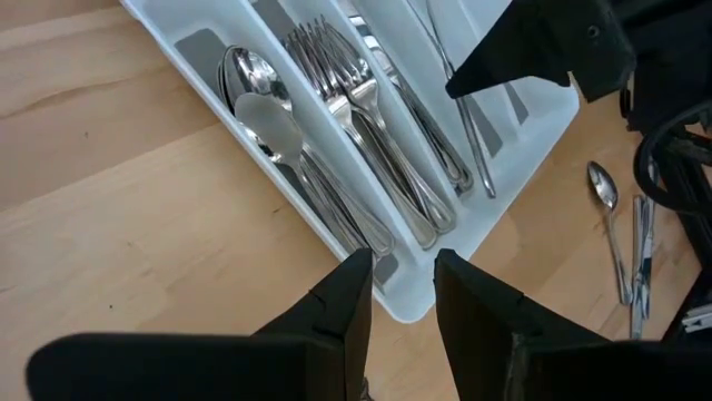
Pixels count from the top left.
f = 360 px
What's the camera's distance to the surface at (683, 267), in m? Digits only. 0.511
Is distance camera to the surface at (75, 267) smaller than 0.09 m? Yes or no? no
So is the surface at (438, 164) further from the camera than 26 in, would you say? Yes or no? no
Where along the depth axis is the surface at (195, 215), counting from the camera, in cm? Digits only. 24.1
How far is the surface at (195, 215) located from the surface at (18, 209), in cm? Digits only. 9.2
